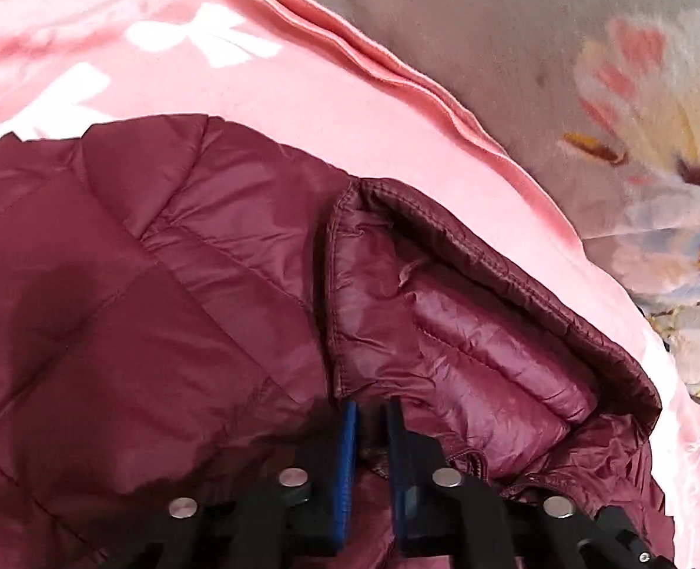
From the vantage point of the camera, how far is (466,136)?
0.277 metres

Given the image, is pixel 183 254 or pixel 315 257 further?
pixel 315 257

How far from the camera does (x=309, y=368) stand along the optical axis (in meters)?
0.128

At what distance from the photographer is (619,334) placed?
0.979 ft

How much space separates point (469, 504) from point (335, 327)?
8.0 centimetres

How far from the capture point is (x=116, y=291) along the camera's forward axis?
104 mm

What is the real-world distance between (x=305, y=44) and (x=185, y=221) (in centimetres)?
21.2

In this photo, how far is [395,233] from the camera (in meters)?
0.158

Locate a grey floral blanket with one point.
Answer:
(665, 97)

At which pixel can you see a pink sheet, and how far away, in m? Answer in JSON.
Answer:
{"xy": [147, 67], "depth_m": 0.173}

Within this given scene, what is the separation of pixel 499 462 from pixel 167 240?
184 millimetres

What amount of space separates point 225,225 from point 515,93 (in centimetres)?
23.9

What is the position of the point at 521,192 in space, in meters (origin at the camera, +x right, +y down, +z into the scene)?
(0.154, -0.086, 0.294)

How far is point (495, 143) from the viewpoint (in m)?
0.282

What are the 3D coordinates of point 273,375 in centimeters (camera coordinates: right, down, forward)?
(-2.7, 3.1, 12.1)

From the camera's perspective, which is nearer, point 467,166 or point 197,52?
point 197,52

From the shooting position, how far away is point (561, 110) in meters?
0.220

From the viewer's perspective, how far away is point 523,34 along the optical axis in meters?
0.188

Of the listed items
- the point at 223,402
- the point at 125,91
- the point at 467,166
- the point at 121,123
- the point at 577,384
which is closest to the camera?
the point at 223,402

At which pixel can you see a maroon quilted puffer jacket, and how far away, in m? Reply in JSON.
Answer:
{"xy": [94, 332], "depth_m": 0.095}
